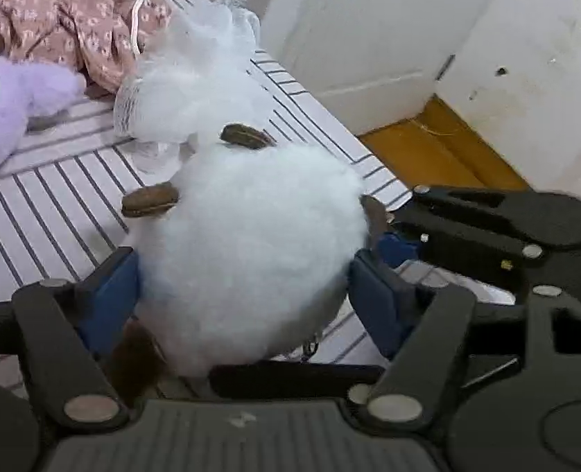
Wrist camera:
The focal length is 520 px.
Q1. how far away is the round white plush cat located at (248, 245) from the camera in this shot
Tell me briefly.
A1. Estimated at 5.4 inches.

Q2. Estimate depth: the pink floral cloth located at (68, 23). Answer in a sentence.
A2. The camera is 8.5 inches from the pink floral cloth located at (68, 23).

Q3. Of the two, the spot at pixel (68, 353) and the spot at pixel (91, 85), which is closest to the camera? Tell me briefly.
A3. the spot at pixel (68, 353)

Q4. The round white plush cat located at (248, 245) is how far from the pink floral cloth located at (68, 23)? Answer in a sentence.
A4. My estimate is 6.3 inches.

